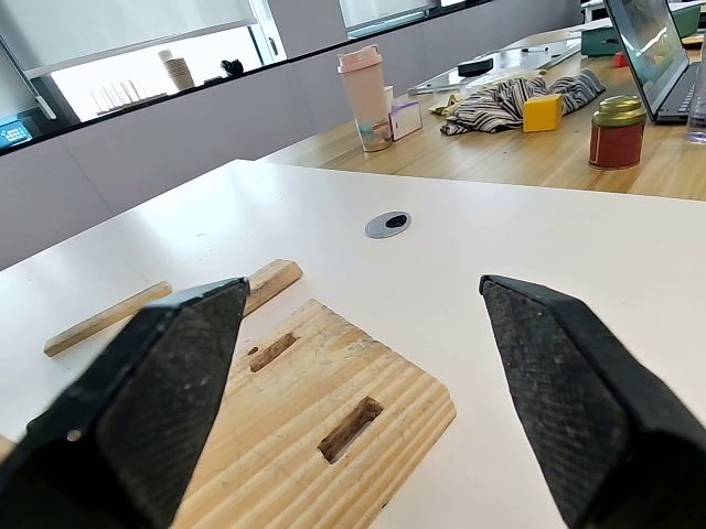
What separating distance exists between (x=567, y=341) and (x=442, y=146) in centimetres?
58.5

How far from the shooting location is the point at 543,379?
0.07 meters

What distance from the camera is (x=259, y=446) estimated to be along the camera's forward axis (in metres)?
0.17

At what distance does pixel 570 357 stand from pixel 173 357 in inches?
2.93

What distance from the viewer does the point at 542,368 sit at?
0.230ft

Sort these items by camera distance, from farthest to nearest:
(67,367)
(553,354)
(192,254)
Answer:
1. (192,254)
2. (67,367)
3. (553,354)

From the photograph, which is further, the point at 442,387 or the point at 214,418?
the point at 442,387

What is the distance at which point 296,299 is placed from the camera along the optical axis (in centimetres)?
32.4

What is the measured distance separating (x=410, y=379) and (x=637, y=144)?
37.5 centimetres

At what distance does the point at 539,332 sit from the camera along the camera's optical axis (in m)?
0.07

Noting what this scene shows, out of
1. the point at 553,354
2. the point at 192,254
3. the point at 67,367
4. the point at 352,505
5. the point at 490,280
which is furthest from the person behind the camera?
the point at 192,254

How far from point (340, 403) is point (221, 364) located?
104mm

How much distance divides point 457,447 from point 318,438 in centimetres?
7.2

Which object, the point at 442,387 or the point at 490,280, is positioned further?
the point at 442,387

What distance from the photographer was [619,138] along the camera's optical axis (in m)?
0.35

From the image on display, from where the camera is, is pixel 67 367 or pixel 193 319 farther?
pixel 67 367

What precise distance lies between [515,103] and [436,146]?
14.6 centimetres

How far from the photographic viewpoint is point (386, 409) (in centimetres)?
16.6

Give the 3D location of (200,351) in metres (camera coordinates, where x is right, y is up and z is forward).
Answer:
(-0.035, -0.016, 0.074)

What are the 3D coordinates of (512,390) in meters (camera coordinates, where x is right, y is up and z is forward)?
(0.039, -0.029, 0.085)

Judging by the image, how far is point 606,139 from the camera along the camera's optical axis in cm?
35.9

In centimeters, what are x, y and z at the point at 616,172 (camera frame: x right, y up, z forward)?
(27.7, 11.2, 36.1)

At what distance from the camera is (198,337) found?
0.07 meters
